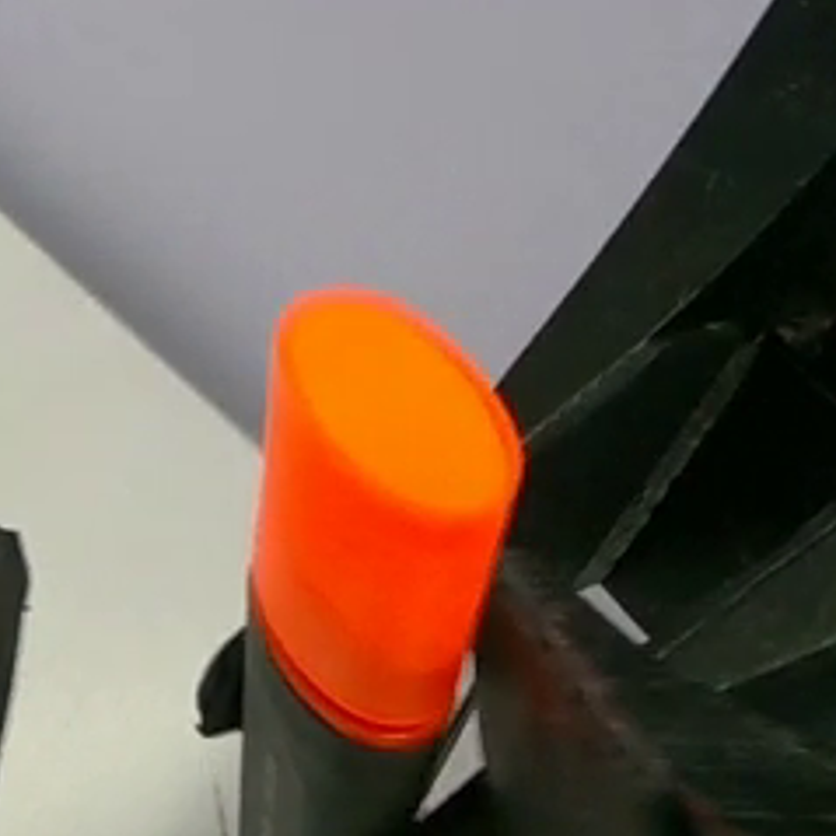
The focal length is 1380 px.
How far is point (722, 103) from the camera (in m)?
0.17
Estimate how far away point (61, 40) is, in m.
0.85
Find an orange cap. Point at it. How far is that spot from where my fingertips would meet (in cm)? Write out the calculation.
Where the fingertips would meet: pixel (237, 568), depth ≈ 14.9 cm
Orange cap: pixel (390, 438), depth ≈ 11.0 cm
Forward = object depth - fingertip depth = 11.0 - 14.9 = -3.9 cm
Right of the fingertips ≈ 1.4 cm
Down from the fingertips ≈ -1.5 cm
Total distance = √(forward² + right² + down²) = √((-3.9)² + 1.4² + (-1.5)²) = 4.4 cm
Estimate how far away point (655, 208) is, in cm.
17.2
